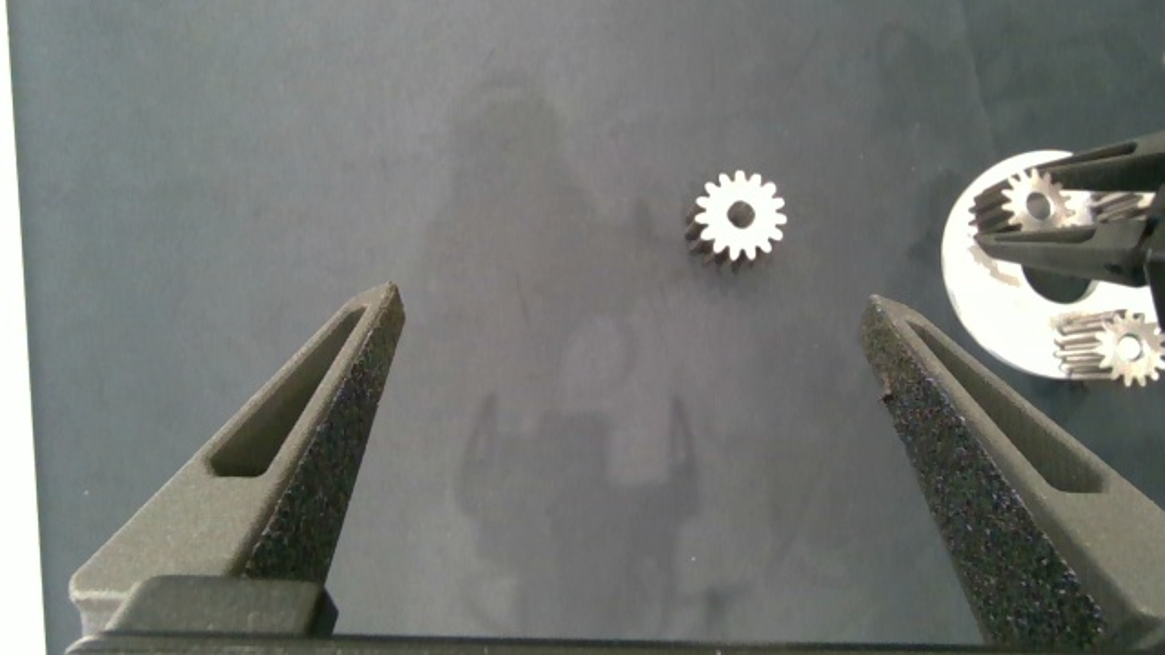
Prompt: Across, is the gear at pixel (734, 230) bigger than 0.022 m? Answer yes or no.
Response: Yes.

Prompt: What is the distance between the camera and the gear at pixel (734, 230)? Use m.
Response: About 0.319 m.

